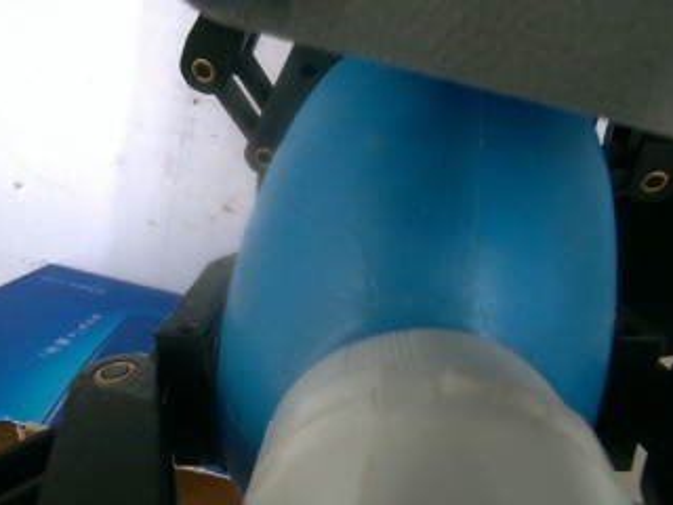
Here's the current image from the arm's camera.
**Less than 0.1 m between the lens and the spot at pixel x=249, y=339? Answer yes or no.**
Yes

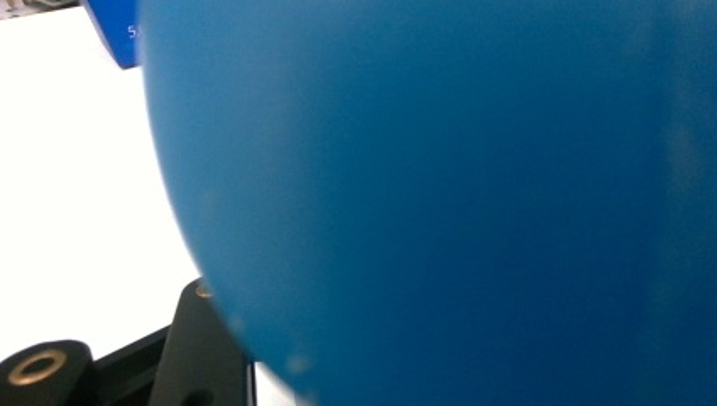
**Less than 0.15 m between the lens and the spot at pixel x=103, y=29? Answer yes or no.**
No

